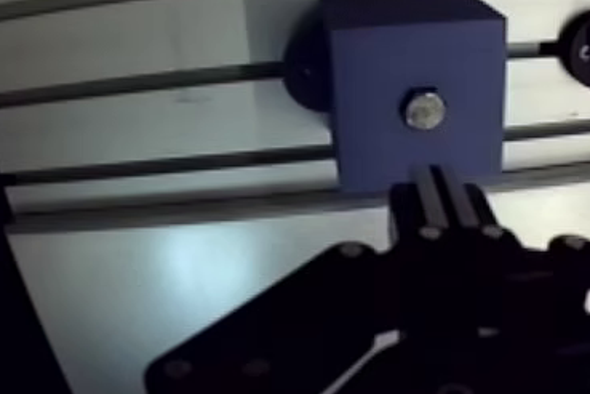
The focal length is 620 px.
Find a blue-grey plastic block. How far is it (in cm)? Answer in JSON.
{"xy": [418, 39], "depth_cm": 24.7}
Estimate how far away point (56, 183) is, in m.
0.339
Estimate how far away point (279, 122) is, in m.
0.333
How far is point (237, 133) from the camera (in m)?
0.334
